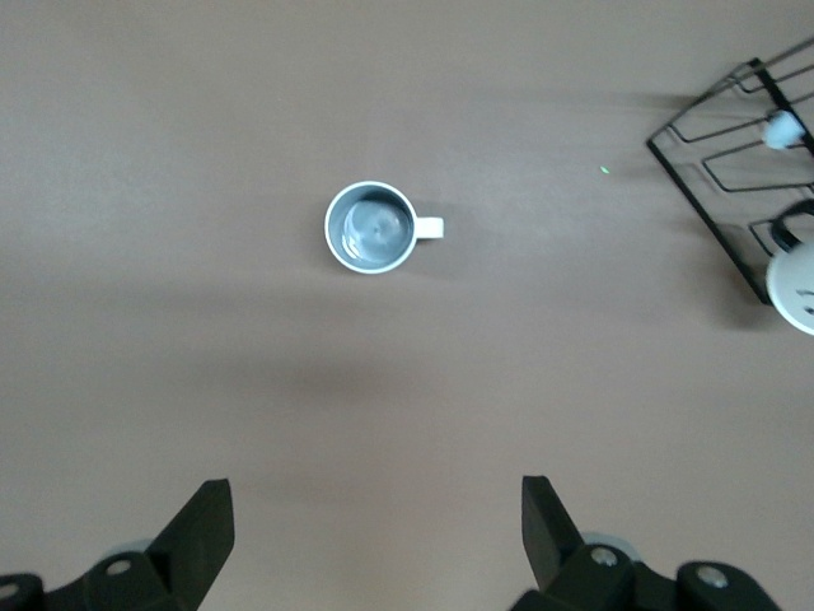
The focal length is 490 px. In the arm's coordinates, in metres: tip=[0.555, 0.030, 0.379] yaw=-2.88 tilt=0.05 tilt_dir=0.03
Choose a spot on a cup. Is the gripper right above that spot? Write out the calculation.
Cup: at (374, 228)
Going straight down, the gripper lands at: (413, 325)
Gap right in the picture ≈ -0.041 m
Gap up in the picture ≈ 0.106 m
Picture right, in the arm's axes = (cos(yaw), sin(yaw)) = (cos(-2.88), sin(-2.88)) = (-0.966, -0.259)
Picture up, in the arm's axes = (-sin(yaw), cos(yaw)) = (0.259, -0.966)
Move = gap right · picture right + gap up · picture up = -0.041 · (-0.966, -0.259) + 0.106 · (0.259, -0.966) = (0.067, -0.092) m
New position = tip + move = (0.555, 0.030) + (0.067, -0.092) = (0.622, -0.062) m
Distance to move = √(0.067² + (-0.092)²) = 0.114 m
Lined up (within 0.02 m)? 0.114 ≥ 0.02, so no
